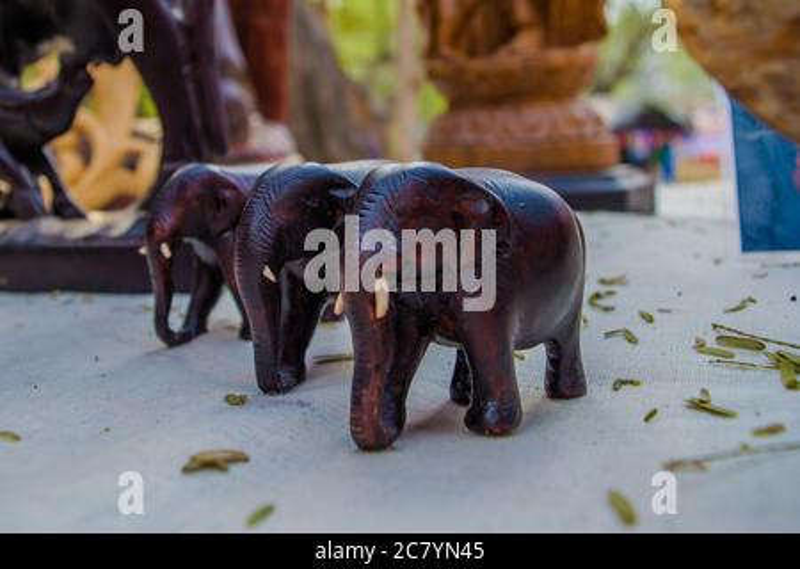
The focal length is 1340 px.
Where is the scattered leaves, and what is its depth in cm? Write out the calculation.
Pixel: (214, 461)
Edge pixels: (184, 466), (249, 457)
Apparent size = √((249 - 184)² + (466 - 457)²) = 66 px
Real size ≈ 1.8 cm
Distance = focal length · real size / apparent size = 1340 · 1.8 / 66 = 36.5 cm
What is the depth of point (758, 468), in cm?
33.9
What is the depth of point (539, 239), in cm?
37.8
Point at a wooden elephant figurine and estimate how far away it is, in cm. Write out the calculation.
Pixel: (445, 313)
Edge pixels: (381, 448), (520, 178)
Apparent size = √((520 - 381)² + (448 - 178)²) = 304 px
Real size ≈ 8.5 cm
Distance = focal length · real size / apparent size = 1340 · 8.5 / 304 = 37.5 cm
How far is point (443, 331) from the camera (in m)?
0.381
